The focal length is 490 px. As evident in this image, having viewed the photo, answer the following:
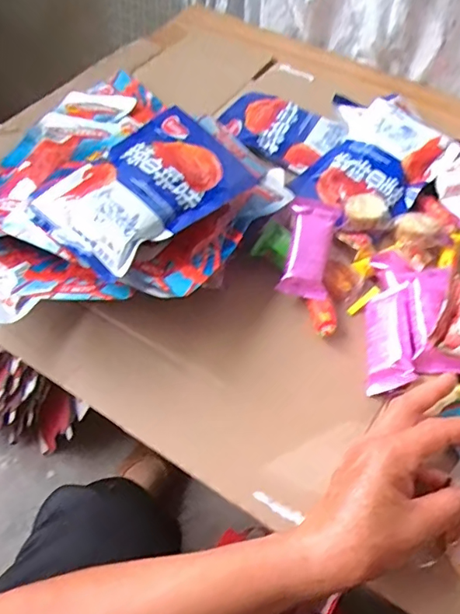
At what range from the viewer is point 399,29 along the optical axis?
649 millimetres

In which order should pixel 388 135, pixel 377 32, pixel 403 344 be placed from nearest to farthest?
1. pixel 403 344
2. pixel 388 135
3. pixel 377 32

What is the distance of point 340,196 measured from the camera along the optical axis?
0.53m

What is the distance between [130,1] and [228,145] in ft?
2.02

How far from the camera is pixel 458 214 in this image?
18.93 inches

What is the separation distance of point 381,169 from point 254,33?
0.34 metres

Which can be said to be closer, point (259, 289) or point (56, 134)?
point (259, 289)

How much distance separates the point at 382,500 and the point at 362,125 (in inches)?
16.75

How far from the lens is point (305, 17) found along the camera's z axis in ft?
2.33

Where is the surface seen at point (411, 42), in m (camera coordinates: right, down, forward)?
(0.242, -0.353, 0.654)

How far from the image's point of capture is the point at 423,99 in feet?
2.19

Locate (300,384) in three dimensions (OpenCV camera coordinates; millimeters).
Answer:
(65, 71, 451)

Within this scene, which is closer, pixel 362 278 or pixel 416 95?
pixel 362 278

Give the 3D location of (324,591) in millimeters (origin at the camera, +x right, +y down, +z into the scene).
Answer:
(55, 165, 285)

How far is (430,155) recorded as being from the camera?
0.53 m

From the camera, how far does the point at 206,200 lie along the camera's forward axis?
0.43 m

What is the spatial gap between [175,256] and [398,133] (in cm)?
30.1

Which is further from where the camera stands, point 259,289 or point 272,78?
point 272,78

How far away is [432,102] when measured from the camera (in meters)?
0.66

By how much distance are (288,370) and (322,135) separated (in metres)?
0.29

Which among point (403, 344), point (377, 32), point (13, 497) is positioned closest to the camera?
point (403, 344)

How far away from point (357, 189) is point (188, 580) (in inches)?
16.15

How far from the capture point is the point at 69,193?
0.42 m
